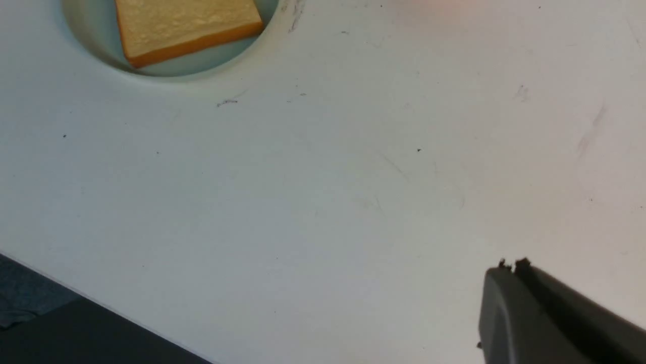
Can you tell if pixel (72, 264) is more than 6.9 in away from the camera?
yes
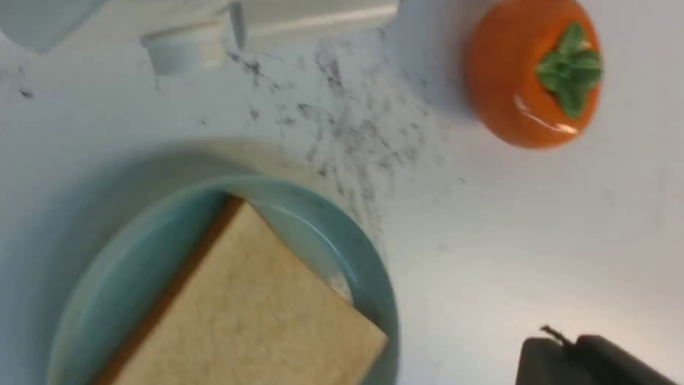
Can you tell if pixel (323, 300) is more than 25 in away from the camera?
no
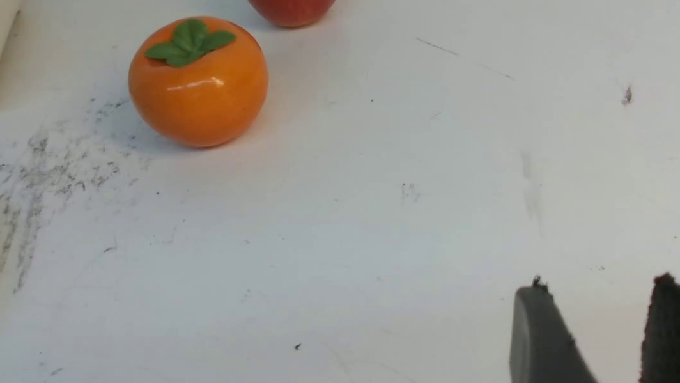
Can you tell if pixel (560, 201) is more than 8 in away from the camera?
yes
